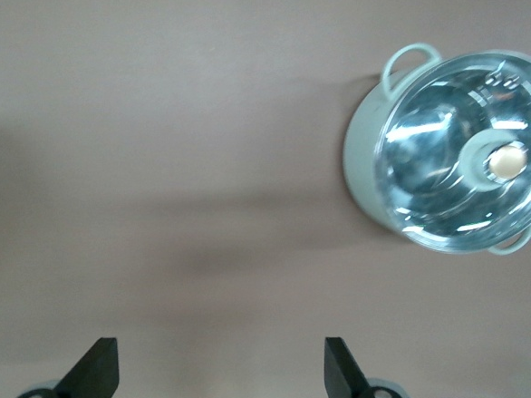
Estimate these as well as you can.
Determine the left-right offset of the lid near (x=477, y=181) from the fingertips. A rough figure will do. Spell it out. -> two hundred sixty-nine millimetres to the right
Would the lid remain out ahead of the end effector after it moves 300 millimetres forward? Write 1 for yes and 0 for no. -> 0
